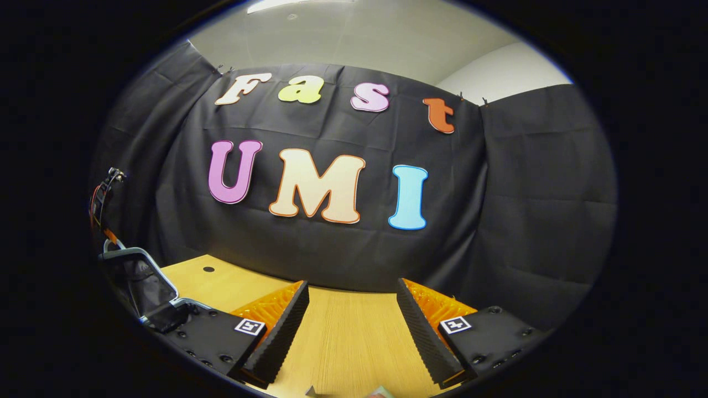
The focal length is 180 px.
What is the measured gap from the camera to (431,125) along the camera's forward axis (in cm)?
76.1

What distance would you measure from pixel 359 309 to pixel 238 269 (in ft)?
1.796

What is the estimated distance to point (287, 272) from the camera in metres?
0.662

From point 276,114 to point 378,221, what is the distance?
717mm

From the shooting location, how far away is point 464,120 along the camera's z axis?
0.793 metres

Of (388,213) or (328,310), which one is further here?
(388,213)

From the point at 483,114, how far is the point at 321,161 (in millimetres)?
1096

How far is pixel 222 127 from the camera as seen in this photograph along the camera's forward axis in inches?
24.22

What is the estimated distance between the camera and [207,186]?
1.983ft

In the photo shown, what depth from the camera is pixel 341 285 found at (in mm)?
686

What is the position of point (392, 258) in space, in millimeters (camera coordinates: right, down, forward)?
(169, 265, 708)

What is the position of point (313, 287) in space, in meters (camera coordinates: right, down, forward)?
(-0.164, 0.394, 0.653)

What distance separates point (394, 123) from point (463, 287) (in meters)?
1.060

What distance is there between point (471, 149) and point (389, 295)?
0.944 meters

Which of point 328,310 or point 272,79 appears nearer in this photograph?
point 328,310

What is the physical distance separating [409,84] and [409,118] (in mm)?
308

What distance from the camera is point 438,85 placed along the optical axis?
1.620 meters

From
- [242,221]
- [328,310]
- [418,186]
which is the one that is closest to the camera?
[328,310]

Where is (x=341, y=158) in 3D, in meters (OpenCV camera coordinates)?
(-0.048, -0.208, 0.697)

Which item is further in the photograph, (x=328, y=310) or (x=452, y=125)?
(x=452, y=125)

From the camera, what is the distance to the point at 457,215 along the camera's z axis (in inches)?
30.01

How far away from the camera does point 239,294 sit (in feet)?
1.467

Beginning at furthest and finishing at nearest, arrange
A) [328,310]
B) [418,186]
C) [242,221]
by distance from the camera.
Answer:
[418,186], [242,221], [328,310]
